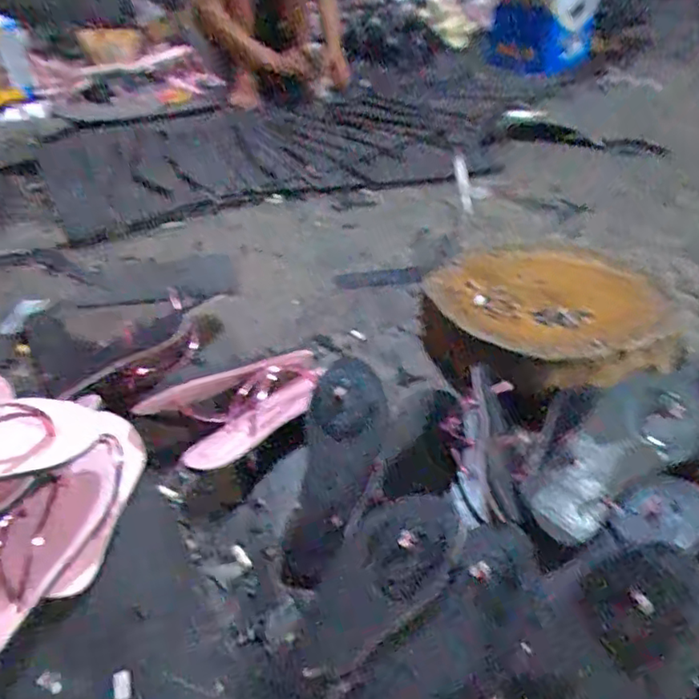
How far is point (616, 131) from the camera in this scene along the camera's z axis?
59.84 inches

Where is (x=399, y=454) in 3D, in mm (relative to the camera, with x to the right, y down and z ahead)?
(57, 119, 657)

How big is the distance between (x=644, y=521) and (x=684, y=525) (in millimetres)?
36

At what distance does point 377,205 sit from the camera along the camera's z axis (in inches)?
48.26

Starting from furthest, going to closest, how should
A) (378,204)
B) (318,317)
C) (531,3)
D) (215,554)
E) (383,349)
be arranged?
(531,3)
(378,204)
(318,317)
(383,349)
(215,554)

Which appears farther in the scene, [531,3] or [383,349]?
[531,3]

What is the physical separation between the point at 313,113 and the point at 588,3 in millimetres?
865

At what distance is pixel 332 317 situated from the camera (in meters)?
1.060

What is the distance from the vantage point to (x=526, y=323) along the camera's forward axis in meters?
0.782

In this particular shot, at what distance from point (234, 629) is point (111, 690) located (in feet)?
0.395

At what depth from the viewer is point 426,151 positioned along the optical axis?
1.513 metres

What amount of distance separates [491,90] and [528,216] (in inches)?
25.61

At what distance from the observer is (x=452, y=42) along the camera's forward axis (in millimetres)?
1895

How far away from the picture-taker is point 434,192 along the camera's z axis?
1211 millimetres

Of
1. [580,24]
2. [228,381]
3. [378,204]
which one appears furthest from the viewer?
[580,24]

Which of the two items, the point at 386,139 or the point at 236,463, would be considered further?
the point at 386,139

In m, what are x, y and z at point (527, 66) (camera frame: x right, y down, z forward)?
(0.511, -0.814, 1.664)

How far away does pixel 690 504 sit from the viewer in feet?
1.855

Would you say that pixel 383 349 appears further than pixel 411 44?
No

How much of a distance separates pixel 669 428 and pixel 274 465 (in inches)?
17.46

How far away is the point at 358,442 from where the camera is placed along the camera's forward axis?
67.8 cm

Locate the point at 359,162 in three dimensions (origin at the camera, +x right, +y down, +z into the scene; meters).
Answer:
(0.025, -0.476, 1.468)

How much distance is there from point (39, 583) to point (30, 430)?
0.147 m
